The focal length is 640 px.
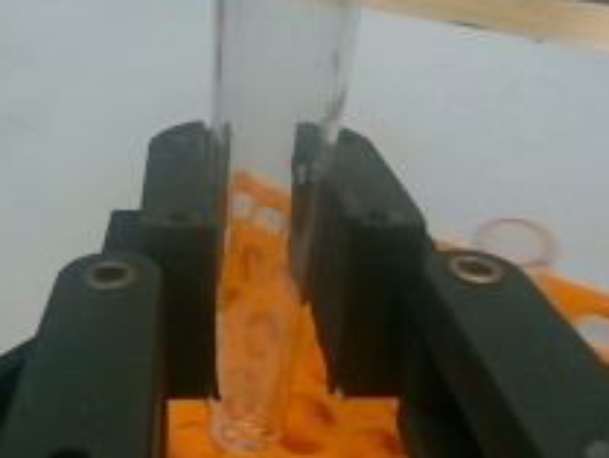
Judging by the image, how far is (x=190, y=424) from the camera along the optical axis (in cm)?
18.0

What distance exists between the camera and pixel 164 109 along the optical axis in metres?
0.363

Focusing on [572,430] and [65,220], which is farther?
[65,220]

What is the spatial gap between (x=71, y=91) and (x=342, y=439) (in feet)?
0.945

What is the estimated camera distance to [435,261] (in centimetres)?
8.0

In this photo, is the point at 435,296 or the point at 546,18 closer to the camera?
the point at 435,296

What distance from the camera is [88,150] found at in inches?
13.22

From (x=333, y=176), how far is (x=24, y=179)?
277 millimetres

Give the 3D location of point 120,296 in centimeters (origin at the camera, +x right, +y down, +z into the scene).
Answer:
(-2.0, 0.7, 6.8)

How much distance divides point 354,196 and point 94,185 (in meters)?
0.260

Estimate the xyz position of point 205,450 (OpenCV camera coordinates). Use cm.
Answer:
(-2.7, 6.0, 17.4)

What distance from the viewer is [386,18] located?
43.3 centimetres

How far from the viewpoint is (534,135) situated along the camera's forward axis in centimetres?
34.6

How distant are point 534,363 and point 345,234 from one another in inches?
1.05

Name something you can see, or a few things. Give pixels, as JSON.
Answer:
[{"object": "clear glass test tube", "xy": [287, 126]}]

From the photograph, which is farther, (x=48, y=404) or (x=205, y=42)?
(x=205, y=42)

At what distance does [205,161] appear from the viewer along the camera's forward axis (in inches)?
3.59

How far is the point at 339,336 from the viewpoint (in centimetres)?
8.6
